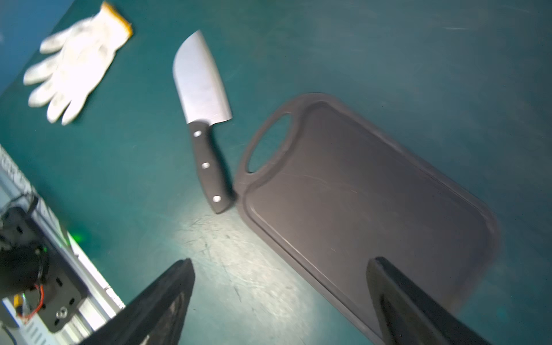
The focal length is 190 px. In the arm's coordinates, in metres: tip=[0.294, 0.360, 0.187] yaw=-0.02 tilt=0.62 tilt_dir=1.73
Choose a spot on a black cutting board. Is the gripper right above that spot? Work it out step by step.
Black cutting board: pixel (343, 200)
Spot straight below the gripper: (293, 230)
Error right in the image ~ 0.066 m
Error up in the image ~ 0.037 m
Image right, in the arm's axes = (cos(yaw), sin(yaw)) = (cos(-0.02), sin(-0.02)) = (1.000, -0.020)
Image up, in the arm's axes = (-sin(yaw), cos(yaw)) = (0.020, 1.000)
Move = error right * image right + error up * image up = 0.066 * (1.000, -0.020) + 0.037 * (0.020, 1.000) = (0.067, 0.036) m
New position = tip + move = (0.294, 0.360) + (0.067, 0.036) = (0.361, 0.396) m
Length of the move = sqrt(0.067**2 + 0.036**2) = 0.076 m
Lined up (within 0.02 m)? 0.076 >= 0.02, so no
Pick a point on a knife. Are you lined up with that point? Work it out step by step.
Knife: pixel (198, 82)
Spot straight below the gripper: (293, 230)
Error right in the image ~ -0.147 m
Error up in the image ~ 0.206 m
Image right, in the arm's axes = (cos(yaw), sin(yaw)) = (cos(-0.02), sin(-0.02)) = (1.000, -0.020)
Image up, in the arm's axes = (-sin(yaw), cos(yaw)) = (0.020, 1.000)
Move = error right * image right + error up * image up = -0.147 * (1.000, -0.020) + 0.206 * (0.020, 1.000) = (-0.143, 0.209) m
New position = tip + move = (0.294, 0.360) + (-0.143, 0.209) = (0.151, 0.569) m
Length of the move = sqrt((-0.143)**2 + 0.209**2) = 0.253 m
Lined up (within 0.02 m)? 0.253 >= 0.02, so no
